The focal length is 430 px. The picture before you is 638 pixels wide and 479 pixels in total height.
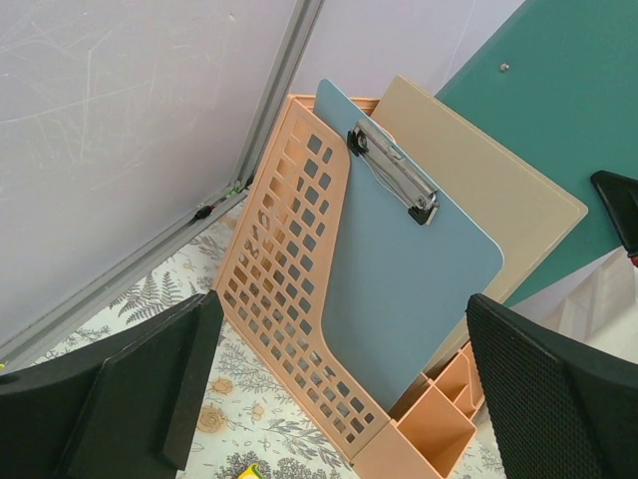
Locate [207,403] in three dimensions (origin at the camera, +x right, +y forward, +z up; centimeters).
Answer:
(-11.0, 43.3, -16.4)

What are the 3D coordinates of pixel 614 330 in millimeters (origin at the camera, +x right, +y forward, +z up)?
(298, 408, -92)

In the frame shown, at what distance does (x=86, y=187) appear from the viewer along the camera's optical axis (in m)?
0.423

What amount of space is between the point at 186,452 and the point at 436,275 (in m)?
0.226

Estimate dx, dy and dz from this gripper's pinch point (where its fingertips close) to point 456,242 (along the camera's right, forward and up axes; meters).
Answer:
(0.085, 0.135, 0.018)

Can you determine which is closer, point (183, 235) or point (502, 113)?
point (502, 113)

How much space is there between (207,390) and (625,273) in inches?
18.94

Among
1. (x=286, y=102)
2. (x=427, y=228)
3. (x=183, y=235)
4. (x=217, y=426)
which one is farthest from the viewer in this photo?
(x=183, y=235)

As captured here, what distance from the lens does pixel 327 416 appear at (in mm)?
447

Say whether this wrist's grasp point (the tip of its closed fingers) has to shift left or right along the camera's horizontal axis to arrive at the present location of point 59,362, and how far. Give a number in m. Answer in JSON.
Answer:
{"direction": "left", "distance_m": 0.059}

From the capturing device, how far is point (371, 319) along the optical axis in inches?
15.08

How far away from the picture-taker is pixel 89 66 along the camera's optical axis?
13.48 inches

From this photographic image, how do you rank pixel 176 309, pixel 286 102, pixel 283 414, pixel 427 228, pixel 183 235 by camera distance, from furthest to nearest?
pixel 183 235, pixel 283 414, pixel 286 102, pixel 427 228, pixel 176 309

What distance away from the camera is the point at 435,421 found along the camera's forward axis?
0.450 metres

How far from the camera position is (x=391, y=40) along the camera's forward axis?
63.6cm

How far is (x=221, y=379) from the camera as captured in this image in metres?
0.458

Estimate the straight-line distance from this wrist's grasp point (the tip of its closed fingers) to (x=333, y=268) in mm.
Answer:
257

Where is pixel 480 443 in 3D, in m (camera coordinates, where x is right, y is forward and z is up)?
(0.207, 0.527, -0.260)

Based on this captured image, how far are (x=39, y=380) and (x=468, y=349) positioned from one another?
0.514 m

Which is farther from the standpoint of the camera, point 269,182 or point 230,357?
point 230,357

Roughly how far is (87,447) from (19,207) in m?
0.352

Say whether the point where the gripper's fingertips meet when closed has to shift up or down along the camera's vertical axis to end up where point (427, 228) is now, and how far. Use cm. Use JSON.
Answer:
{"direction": "up", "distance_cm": 2.9}

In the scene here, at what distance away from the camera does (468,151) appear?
42.6 cm

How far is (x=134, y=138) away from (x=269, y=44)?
0.889 ft

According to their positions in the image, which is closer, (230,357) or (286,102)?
(286,102)

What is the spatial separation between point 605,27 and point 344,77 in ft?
1.322

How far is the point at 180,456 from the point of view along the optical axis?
0.116 m
